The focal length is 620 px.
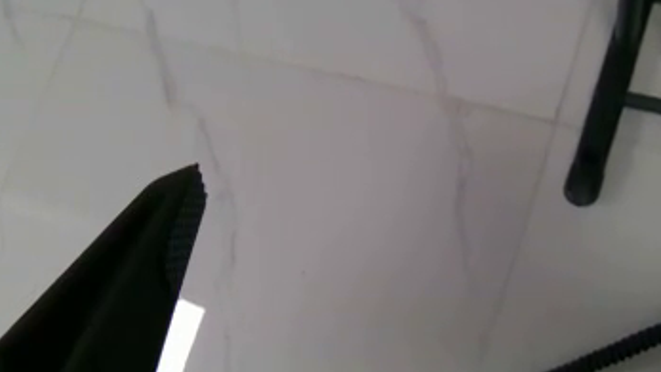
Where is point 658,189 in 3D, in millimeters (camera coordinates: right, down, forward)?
(380, 4, 683)

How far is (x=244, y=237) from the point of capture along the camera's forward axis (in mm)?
850

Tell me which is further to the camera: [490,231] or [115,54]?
[115,54]

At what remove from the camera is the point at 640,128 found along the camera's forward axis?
27.82 inches

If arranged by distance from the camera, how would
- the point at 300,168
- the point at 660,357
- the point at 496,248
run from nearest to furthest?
1. the point at 660,357
2. the point at 496,248
3. the point at 300,168

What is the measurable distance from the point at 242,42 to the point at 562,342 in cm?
60.7

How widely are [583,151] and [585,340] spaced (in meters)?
0.216

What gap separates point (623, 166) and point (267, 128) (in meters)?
0.471

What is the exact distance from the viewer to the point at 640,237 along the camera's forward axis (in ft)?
2.222

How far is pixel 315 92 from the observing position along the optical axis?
871 millimetres

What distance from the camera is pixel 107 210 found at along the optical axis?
3.054 ft

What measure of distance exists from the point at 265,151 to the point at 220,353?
0.277 meters

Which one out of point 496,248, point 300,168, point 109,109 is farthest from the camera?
point 109,109

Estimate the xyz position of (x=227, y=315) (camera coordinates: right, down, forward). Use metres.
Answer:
(-0.133, 0.172, 0.830)

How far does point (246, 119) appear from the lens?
0.897 meters

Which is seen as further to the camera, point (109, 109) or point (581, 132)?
point (109, 109)

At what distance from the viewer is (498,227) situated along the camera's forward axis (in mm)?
736

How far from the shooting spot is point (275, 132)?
0.875 m

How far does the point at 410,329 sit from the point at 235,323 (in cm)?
23.5

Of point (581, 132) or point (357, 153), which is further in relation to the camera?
point (357, 153)

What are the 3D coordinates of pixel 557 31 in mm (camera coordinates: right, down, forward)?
(291, -198, 774)

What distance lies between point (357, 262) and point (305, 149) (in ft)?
0.569

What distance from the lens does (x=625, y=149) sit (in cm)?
70.7
